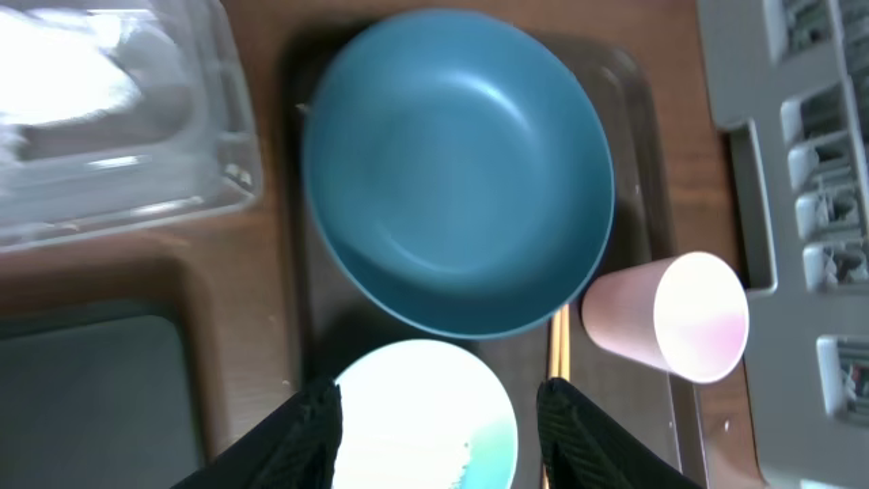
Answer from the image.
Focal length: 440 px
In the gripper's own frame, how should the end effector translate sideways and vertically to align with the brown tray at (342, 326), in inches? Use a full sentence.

To line the gripper up with the brown tray at (342, 326) in its own frame, it should move 2.3 inches to the left and 3.8 inches down.

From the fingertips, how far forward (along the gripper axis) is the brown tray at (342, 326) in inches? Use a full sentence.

For the fingertips to be even with the brown tray, the arm must advance 6.1 inches.

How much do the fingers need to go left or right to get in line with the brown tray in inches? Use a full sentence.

The lateral offset of the brown tray from the gripper fingertips is 2.3 inches to the left.

